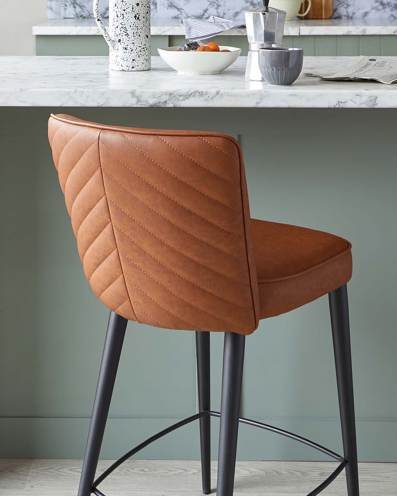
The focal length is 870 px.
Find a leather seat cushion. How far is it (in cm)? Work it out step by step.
Location: (297, 265)
Edge pixels: (256, 271), (351, 257)
Span in the image = √((351 − 256)² + (271 − 257)²) = 96 px
Physical span ≈ 20.8 cm
Depth = focal length × physical span ÷ span in the image = 870 × 20.8 ÷ 96 = 188.5 cm
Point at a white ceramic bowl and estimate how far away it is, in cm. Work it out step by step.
Location: (199, 59)
Edge pixels: (163, 59), (236, 57)
Span in the image = √((236 − 163)² + (59 − 57)²) = 73 px
Physical span ≈ 18.6 cm
Depth = focal length × physical span ÷ span in the image = 870 × 18.6 ÷ 73 = 221.7 cm
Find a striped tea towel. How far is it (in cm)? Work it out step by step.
Location: (207, 27)
Edge pixels: (184, 29), (244, 23)
Span in the image = √((244 − 184)² + (29 − 23)²) = 60 px
Physical span ≈ 23.3 cm
Depth = focal length × physical span ÷ span in the image = 870 × 23.3 ÷ 60 = 337.9 cm
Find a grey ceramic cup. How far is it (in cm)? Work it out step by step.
Location: (280, 64)
Edge pixels: (259, 65), (302, 64)
Span in the image = √((302 − 259)² + (65 − 64)²) = 43 px
Physical span ≈ 9.9 cm
Depth = focal length × physical span ÷ span in the image = 870 × 9.9 ÷ 43 = 200.3 cm
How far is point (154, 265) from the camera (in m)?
1.743
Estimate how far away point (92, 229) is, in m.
1.789
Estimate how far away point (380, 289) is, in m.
2.439
